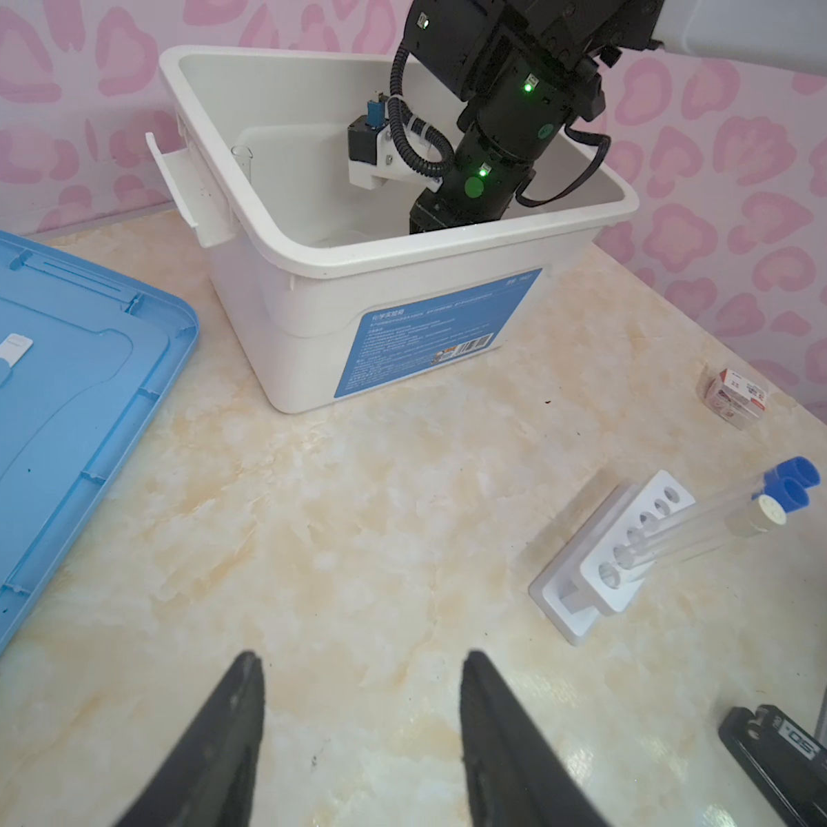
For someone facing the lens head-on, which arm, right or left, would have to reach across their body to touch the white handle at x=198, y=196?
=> left
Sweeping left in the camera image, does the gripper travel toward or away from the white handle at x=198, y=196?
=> toward
